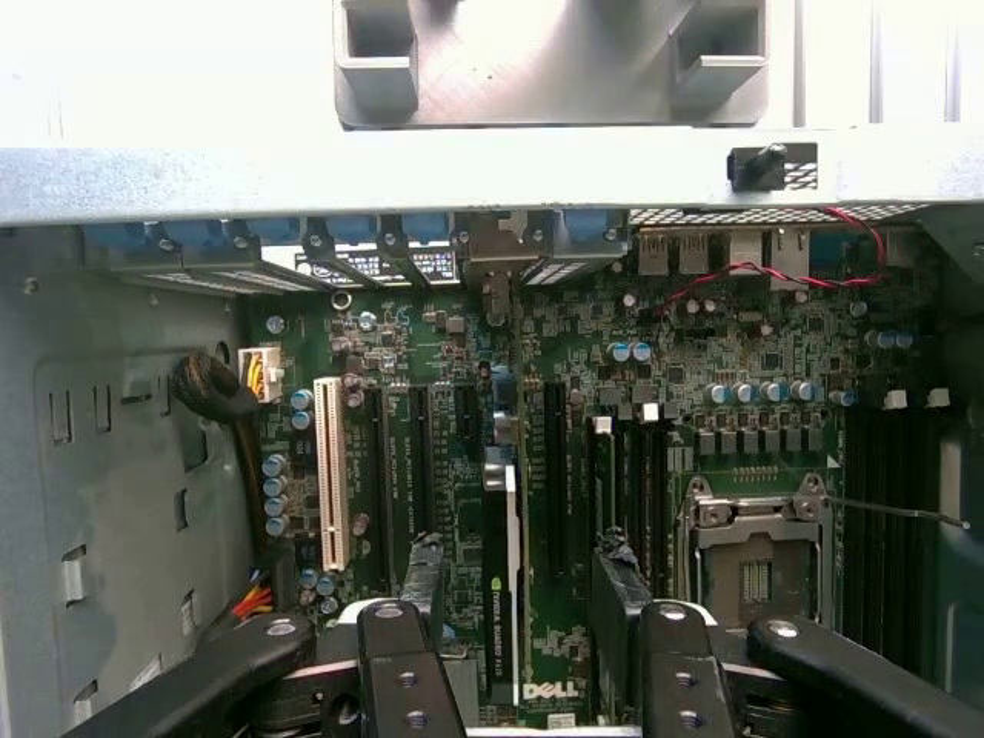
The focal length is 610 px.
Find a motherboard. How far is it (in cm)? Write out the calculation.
Pixel: (651, 415)
Edges: (267, 512), (850, 455)
Size in pixels = sqrt((850 - 267)^2 + (512 - 455)^2) = 586 px
Real size ≈ 27.4 cm
Depth = focal length * real size / size in pixels = 610 * 27.4 / 586 = 28.5 cm
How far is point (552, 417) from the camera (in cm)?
27.7
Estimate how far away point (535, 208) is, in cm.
12.9
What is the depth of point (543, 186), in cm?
12.7
